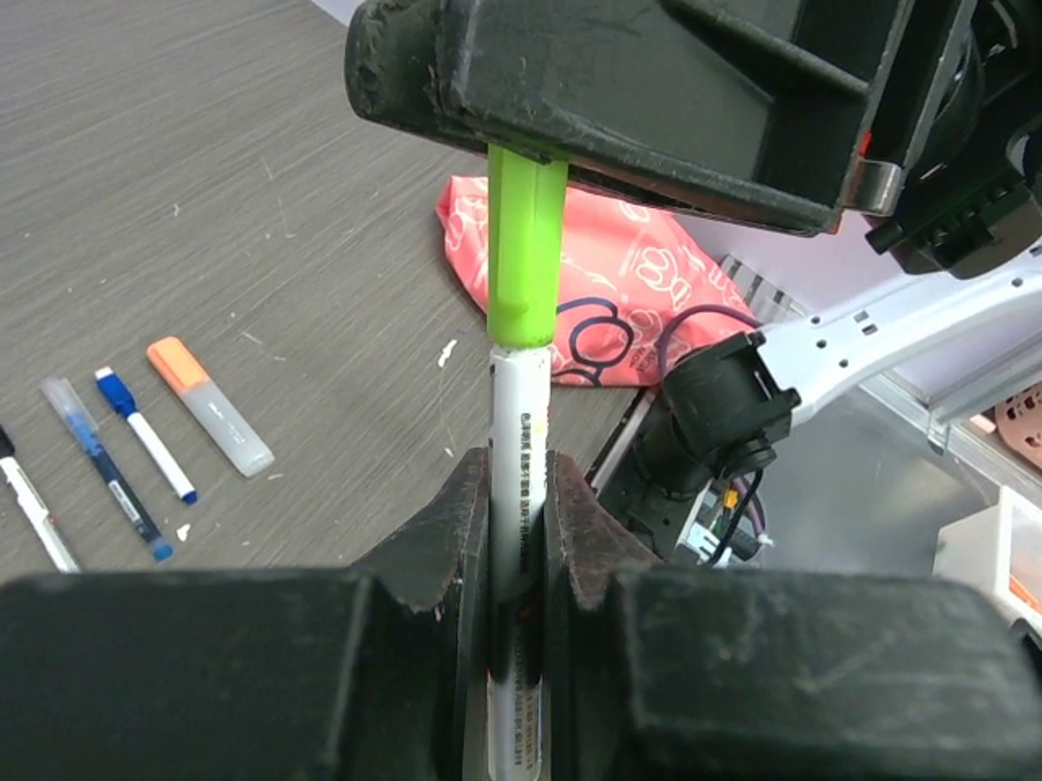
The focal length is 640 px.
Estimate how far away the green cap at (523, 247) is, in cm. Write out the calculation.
Real size ≈ 1.1 cm
Edges: (489, 247), (561, 247)
Apparent size = 561 - 489 = 72 px
Distance from the camera = focal length · real size / apparent size = 640 · 1.1 / 72 = 9.8 cm
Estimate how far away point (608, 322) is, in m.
0.527
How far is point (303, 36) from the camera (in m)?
0.684
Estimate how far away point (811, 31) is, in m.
0.110
